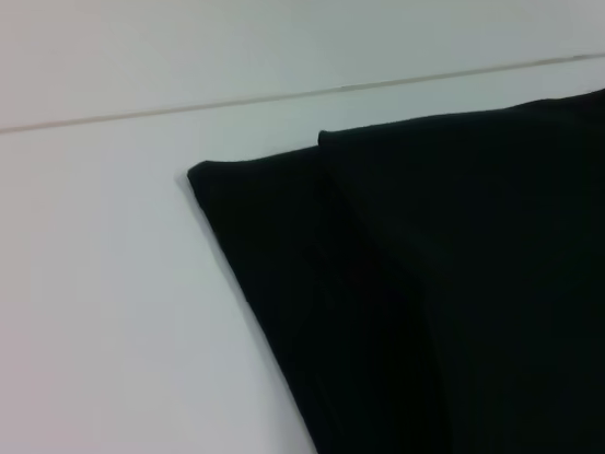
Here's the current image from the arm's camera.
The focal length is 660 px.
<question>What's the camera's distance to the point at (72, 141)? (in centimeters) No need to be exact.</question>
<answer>It's roughly 31cm from the lens.</answer>
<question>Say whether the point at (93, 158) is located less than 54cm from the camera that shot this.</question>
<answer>yep</answer>
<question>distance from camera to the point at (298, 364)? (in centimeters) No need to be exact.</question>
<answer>It's about 25cm away.</answer>
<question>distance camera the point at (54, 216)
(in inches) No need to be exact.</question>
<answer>I'd say 11in.</answer>
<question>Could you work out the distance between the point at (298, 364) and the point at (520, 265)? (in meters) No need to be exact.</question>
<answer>About 0.12m.</answer>
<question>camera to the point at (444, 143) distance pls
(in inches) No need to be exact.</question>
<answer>14in or so.</answer>
